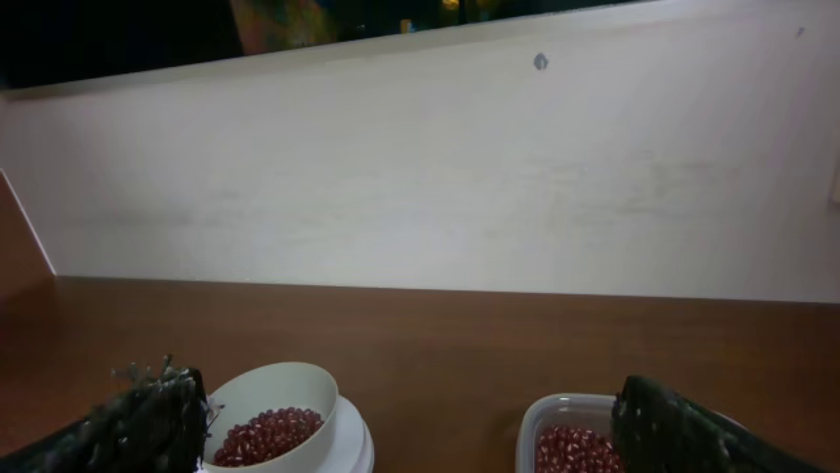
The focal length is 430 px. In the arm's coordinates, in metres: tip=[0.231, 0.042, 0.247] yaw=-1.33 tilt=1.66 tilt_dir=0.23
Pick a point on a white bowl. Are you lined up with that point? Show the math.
White bowl: at (284, 385)
Going straight down, the gripper lands: below the image
Offset right in the image ~ -0.150 m
Offset up in the image ~ 0.254 m
Image right, in the arm's axes = (cos(yaw), sin(yaw)) = (cos(-1.33), sin(-1.33)) = (0.238, -0.971)
Image up, in the arm's axes = (-sin(yaw), cos(yaw)) = (0.971, 0.238)
Move = offset right * image right + offset up * image up = -0.150 * (0.238, -0.971) + 0.254 * (0.971, 0.238) = (0.211, 0.206) m
Goal = tip + move = (0.231, 0.042) + (0.211, 0.206) = (0.442, 0.248) m
Distance to move = sqrt(0.211**2 + 0.206**2) = 0.295 m
Lined up (within 0.02 m)? 0.295 >= 0.02, so no
